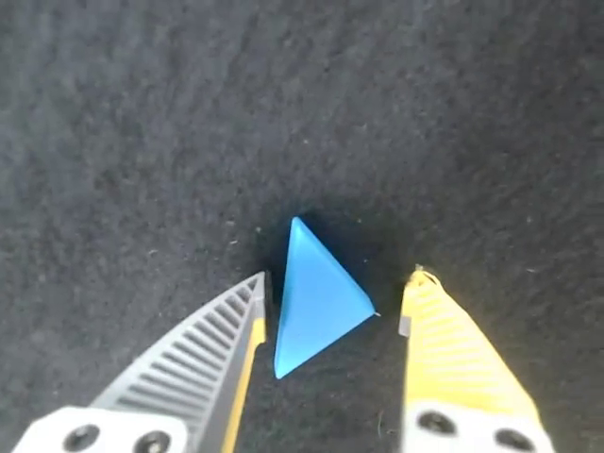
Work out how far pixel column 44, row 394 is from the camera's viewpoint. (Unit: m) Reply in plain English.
The depth of pixel column 44, row 394 is 0.130 m.
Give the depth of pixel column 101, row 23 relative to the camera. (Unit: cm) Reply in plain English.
Pixel column 101, row 23 sits 8.7 cm from the camera.
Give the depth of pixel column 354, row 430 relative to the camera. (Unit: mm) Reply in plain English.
The z-distance from the camera to pixel column 354, row 430 is 142 mm.
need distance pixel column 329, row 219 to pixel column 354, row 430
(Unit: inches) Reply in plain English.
Measured point to point, pixel column 329, row 219 and pixel column 354, row 430 are 3.1 in apart.
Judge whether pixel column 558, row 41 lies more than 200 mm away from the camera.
no
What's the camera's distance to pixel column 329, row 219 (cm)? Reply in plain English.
Pixel column 329, row 219 lies at roughly 10.8 cm from the camera.
